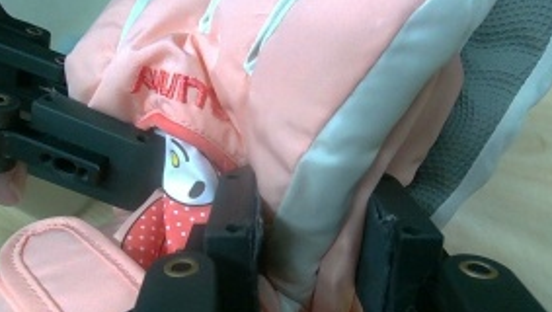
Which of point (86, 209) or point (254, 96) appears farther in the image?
point (86, 209)

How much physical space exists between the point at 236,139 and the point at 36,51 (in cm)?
8.7

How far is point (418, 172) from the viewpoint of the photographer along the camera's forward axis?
11.2cm

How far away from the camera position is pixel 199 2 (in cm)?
10.8

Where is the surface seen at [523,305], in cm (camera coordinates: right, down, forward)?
(3.4, 2.1, 5.8)

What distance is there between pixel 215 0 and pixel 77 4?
0.369 m

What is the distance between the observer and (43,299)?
79 mm

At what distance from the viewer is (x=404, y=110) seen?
8.0 cm

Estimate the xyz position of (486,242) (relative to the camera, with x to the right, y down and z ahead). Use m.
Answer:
(0.098, 0.041, 0.198)

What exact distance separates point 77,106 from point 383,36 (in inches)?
2.77

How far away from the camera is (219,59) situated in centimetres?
9.5

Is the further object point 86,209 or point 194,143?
point 86,209

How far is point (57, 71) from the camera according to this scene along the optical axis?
0.443ft

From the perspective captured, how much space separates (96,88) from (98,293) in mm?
54

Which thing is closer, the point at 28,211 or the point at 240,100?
the point at 240,100

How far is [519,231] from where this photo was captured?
197 millimetres

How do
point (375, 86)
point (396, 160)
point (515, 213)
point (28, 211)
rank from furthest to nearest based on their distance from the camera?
1. point (28, 211)
2. point (515, 213)
3. point (396, 160)
4. point (375, 86)

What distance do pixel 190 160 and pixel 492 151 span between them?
0.243 feet

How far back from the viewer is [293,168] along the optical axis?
8.1 centimetres

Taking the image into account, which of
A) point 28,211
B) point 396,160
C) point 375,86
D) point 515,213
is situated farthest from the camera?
point 28,211

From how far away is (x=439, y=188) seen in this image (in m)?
0.108

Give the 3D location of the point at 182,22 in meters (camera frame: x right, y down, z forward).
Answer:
(-0.024, -0.034, 0.109)

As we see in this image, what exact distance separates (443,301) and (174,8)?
90 millimetres
